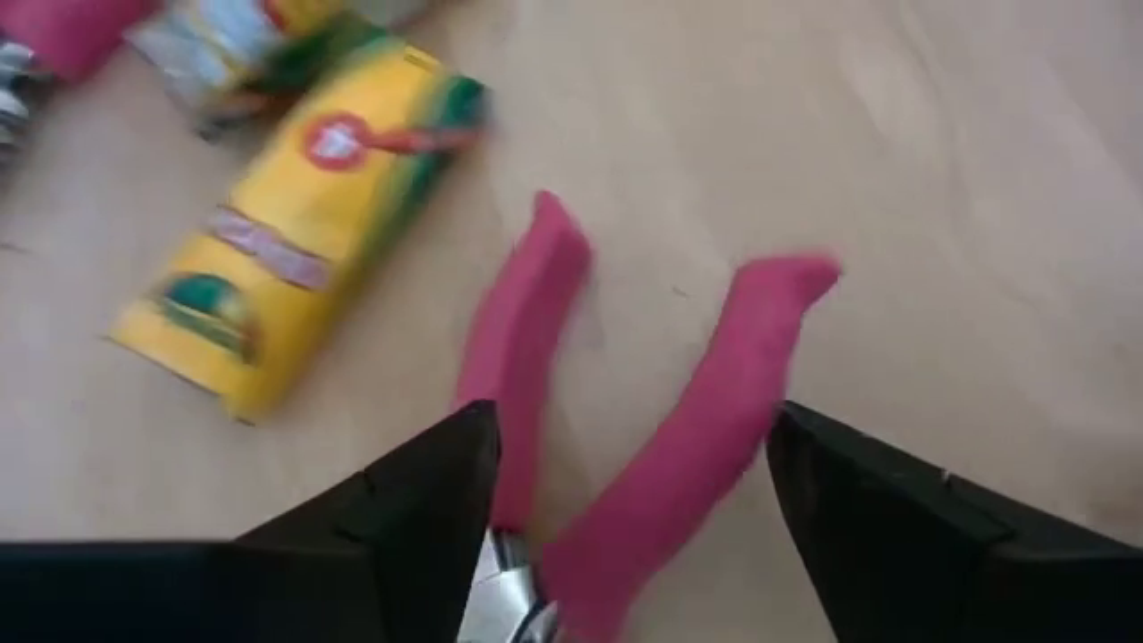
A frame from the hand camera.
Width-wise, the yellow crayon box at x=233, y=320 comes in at 2.9 cm.
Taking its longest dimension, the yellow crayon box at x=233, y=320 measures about 8.3 cm.
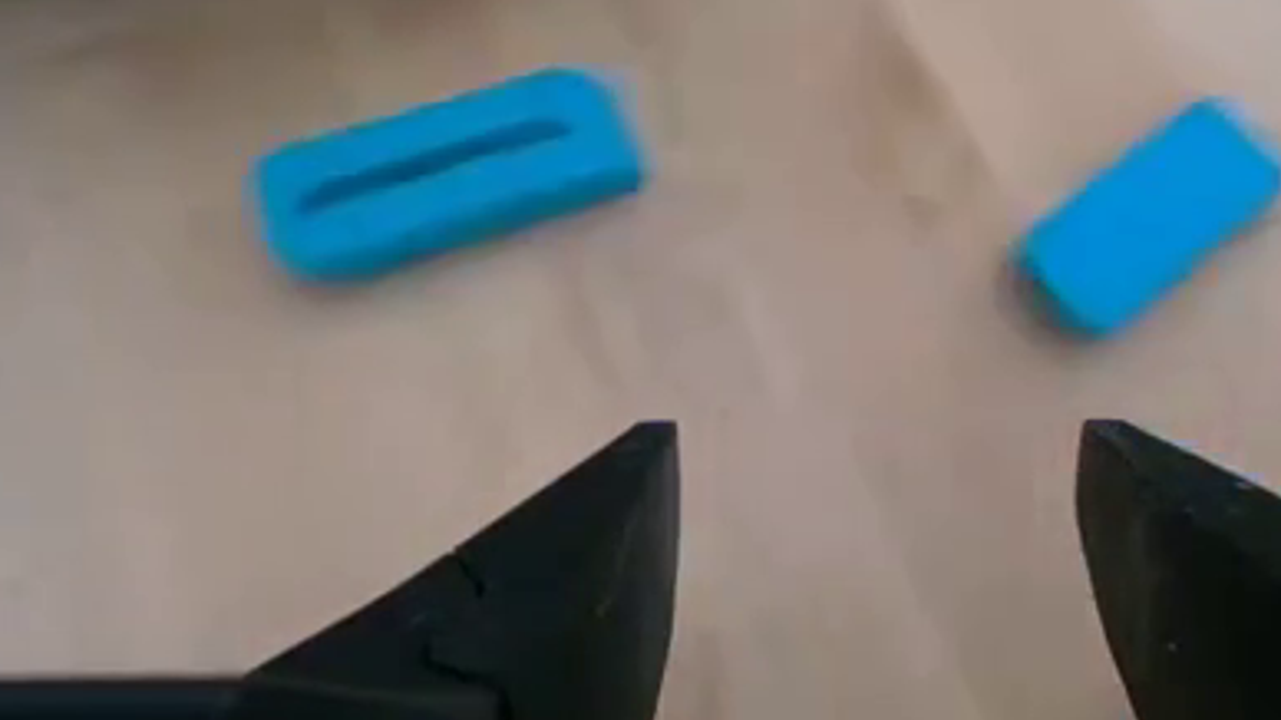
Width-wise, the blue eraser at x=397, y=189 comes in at 2.3 cm.
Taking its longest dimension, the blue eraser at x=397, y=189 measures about 5.8 cm.
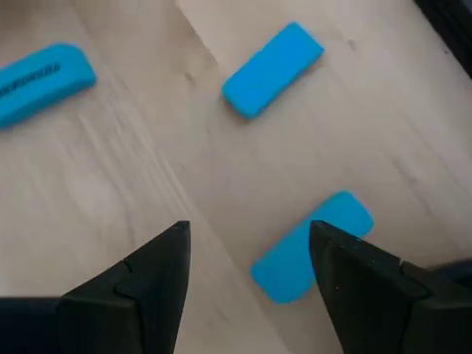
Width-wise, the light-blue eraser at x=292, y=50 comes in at 2.2 cm.
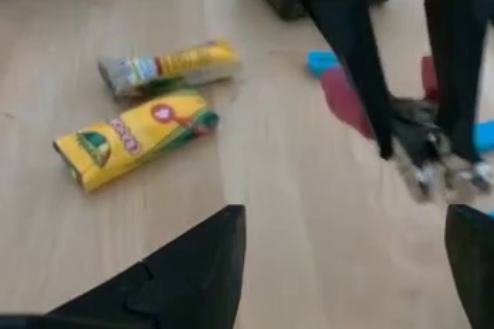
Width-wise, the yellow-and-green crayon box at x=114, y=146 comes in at 3.3 cm.
